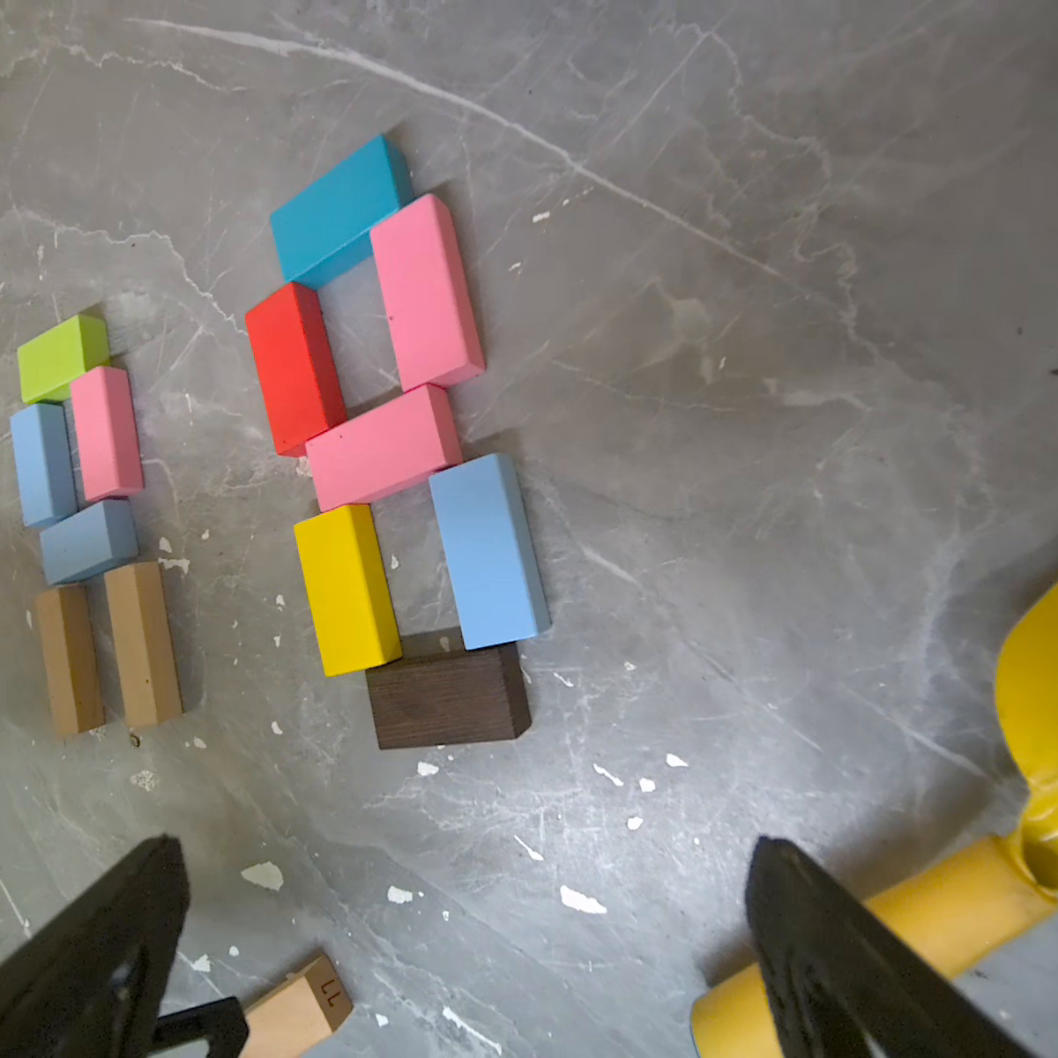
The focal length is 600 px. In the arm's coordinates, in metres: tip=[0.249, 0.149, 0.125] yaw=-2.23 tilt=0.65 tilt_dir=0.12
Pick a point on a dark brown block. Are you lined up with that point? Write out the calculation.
Dark brown block: pixel (448, 697)
Spot straight below the gripper: (623, 690)
Offset right in the picture ≈ -0.059 m
Offset up in the picture ≈ -0.008 m
Picture right, in the arm's axes = (cos(yaw), sin(yaw)) = (cos(-2.23), sin(-2.23)) = (-0.612, -0.790)
Picture up, in the arm's axes = (-sin(yaw), cos(yaw)) = (0.790, -0.612)
Move = offset right * picture right + offset up * picture up = -0.059 * (-0.612, -0.790) + (-0.008) * (0.790, -0.612) = (0.030, 0.052) m
New position = tip + move = (0.249, 0.149) + (0.030, 0.052) = (0.279, 0.201) m
Distance to move = sqrt(0.030^2 + 0.052^2) = 0.060 m
Lined up (within 0.02 m)? 0.060 >= 0.02, so no
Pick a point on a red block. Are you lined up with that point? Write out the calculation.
Red block: pixel (293, 366)
Spot straight below the gripper: (623, 690)
Offset right in the picture ≈ -0.129 m
Offset up in the picture ≈ 0.110 m
Picture right, in the arm's axes = (cos(yaw), sin(yaw)) = (cos(-2.23), sin(-2.23)) = (-0.612, -0.790)
Picture up, in the arm's axes = (-sin(yaw), cos(yaw)) = (0.790, -0.612)
Move = offset right * picture right + offset up * picture up = -0.129 * (-0.612, -0.790) + 0.110 * (0.790, -0.612) = (0.166, 0.035) m
New position = tip + move = (0.249, 0.149) + (0.166, 0.035) = (0.415, 0.184) m
Distance to move = sqrt(0.166^2 + 0.035^2) = 0.170 m
Lined up (within 0.02 m)? 0.170 >= 0.02, so no
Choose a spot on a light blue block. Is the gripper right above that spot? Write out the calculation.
Light blue block: pixel (488, 555)
Spot straight below the gripper: (623, 690)
Offset right in the picture ≈ -0.042 m
Offset up in the picture ≈ 0.042 m
Picture right, in the arm's axes = (cos(yaw), sin(yaw)) = (cos(-2.23), sin(-2.23)) = (-0.612, -0.790)
Picture up, in the arm's axes = (-sin(yaw), cos(yaw)) = (0.790, -0.612)
Move = offset right * picture right + offset up * picture up = -0.042 * (-0.612, -0.790) + 0.042 * (0.790, -0.612) = (0.059, 0.007) m
New position = tip + move = (0.249, 0.149) + (0.059, 0.007) = (0.308, 0.156) m
Distance to move = sqrt(0.059^2 + 0.007^2) = 0.059 m
Lined up (within 0.02 m)? 0.059 >= 0.02, so no
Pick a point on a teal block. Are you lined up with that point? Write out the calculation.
Teal block: pixel (339, 211)
Spot straight below the gripper: (623, 690)
Offset right in the picture ≈ -0.105 m
Offset up in the picture ≈ 0.163 m
Picture right, in the arm's axes = (cos(yaw), sin(yaw)) = (cos(-2.23), sin(-2.23)) = (-0.612, -0.790)
Picture up, in the arm's axes = (-sin(yaw), cos(yaw)) = (0.790, -0.612)
Move = offset right * picture right + offset up * picture up = -0.105 * (-0.612, -0.790) + 0.163 * (0.790, -0.612) = (0.193, -0.017) m
New position = tip + move = (0.249, 0.149) + (0.193, -0.017) = (0.442, 0.132) m
Distance to move = sqrt(0.193^2 + (-0.017)^2) = 0.194 m
Lined up (within 0.02 m)? 0.194 >= 0.02, so no
